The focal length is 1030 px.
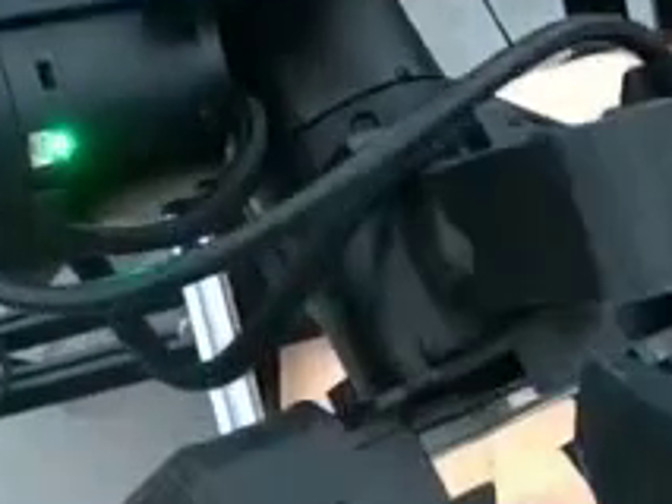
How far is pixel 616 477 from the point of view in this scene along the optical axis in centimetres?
10.5

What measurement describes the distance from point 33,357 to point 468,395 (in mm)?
467

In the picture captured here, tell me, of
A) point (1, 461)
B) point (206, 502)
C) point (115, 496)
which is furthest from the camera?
point (1, 461)

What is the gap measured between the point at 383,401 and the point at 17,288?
7.5 cm

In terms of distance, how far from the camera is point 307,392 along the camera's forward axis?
0.55m

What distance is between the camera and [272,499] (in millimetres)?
179

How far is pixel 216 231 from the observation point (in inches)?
8.93

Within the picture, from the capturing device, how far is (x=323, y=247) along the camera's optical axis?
22.1cm

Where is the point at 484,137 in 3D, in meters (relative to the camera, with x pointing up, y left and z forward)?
(0.025, -0.031, 0.229)

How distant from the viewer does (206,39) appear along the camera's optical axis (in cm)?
21.5

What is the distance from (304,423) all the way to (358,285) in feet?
0.14

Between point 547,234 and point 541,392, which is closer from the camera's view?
point 547,234

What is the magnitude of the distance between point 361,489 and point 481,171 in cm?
6.4

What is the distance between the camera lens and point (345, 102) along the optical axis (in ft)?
0.76

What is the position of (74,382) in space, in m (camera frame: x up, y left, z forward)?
(-0.078, 0.155, 0.596)

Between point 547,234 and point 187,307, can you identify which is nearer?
point 547,234

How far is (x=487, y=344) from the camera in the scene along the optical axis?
0.22 m

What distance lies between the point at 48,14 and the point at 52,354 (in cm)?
45.1

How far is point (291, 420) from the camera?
189 mm

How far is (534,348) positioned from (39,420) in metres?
1.75

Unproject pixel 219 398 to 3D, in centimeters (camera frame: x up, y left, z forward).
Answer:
(-7.2, 5.8, 50.3)

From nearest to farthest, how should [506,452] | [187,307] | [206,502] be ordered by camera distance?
[206,502]
[506,452]
[187,307]

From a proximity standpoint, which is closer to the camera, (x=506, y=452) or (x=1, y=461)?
(x=506, y=452)
